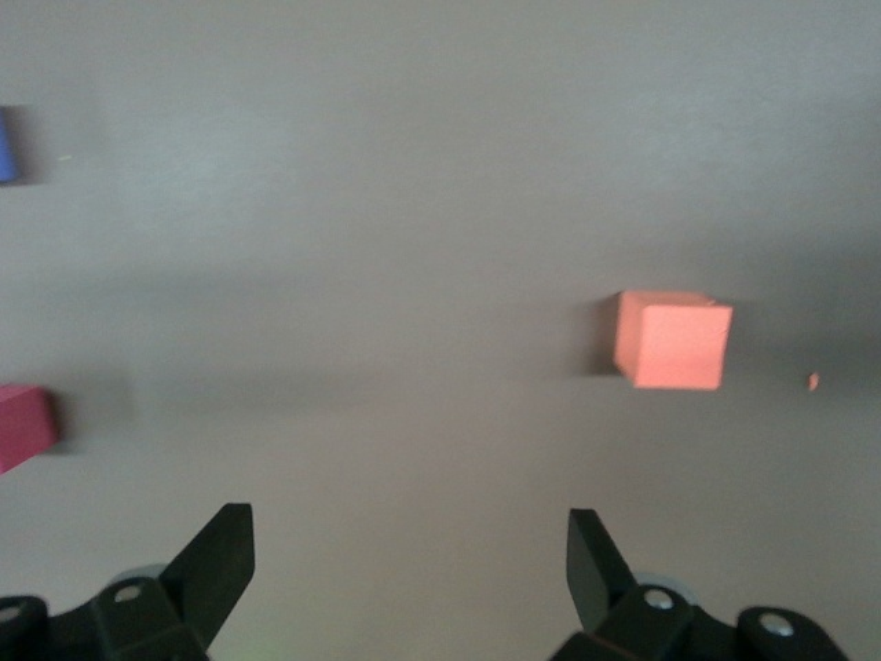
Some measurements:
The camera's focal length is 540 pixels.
Relative to the jaws, the side-to-side position of the orange cube @ (673, 340) is 17 cm right.
Measured from the camera, the orange cube @ (673, 340) is 37 cm away.
